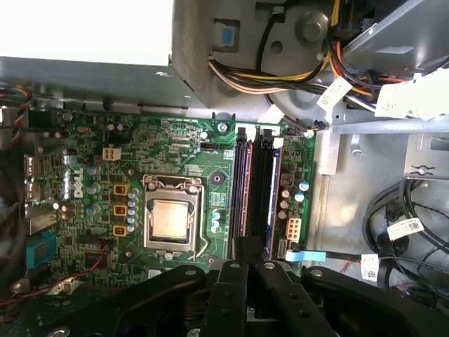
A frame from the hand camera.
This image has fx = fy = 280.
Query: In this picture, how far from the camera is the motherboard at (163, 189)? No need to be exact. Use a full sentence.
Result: From the viewpoint of this photo, the motherboard at (163, 189) is 9 in away.
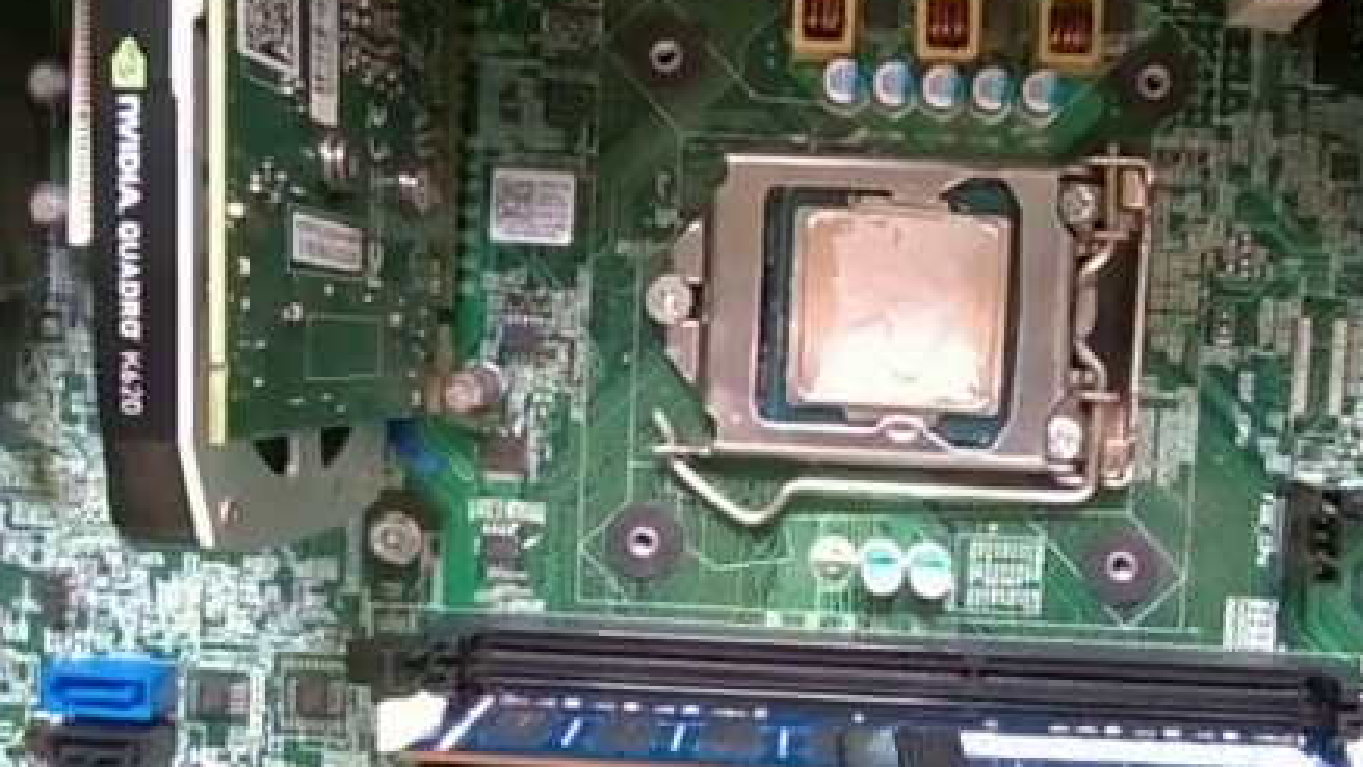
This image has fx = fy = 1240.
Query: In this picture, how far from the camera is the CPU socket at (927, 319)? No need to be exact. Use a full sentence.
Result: From the viewpoint of this photo, the CPU socket at (927, 319) is 7 in away.
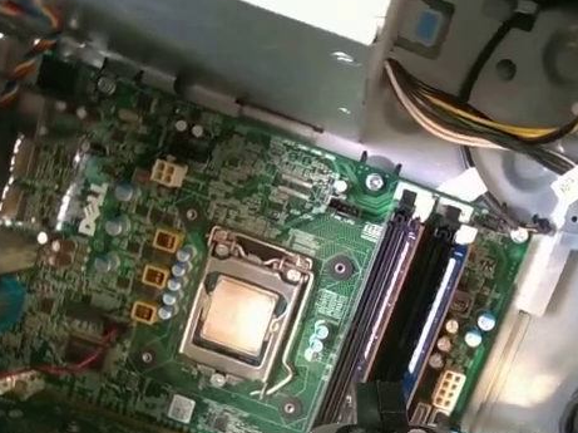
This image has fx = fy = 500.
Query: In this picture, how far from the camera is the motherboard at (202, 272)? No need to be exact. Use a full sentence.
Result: From the viewpoint of this photo, the motherboard at (202, 272) is 9 in away.
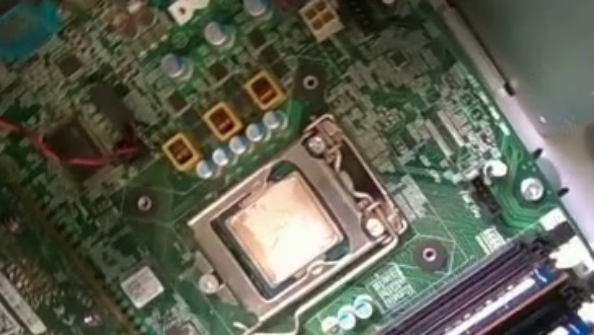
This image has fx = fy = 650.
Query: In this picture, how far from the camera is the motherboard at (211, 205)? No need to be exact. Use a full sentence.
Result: From the viewpoint of this photo, the motherboard at (211, 205) is 9 in away.
